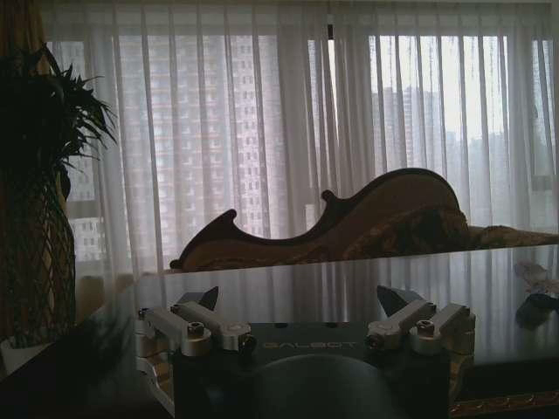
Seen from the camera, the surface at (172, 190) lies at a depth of 240 cm.
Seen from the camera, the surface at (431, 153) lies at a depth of 265 cm.
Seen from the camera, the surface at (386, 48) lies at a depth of 259 cm.
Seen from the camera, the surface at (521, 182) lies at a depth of 274 cm.
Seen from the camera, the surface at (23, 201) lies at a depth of 161 cm.
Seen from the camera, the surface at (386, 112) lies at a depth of 261 cm.
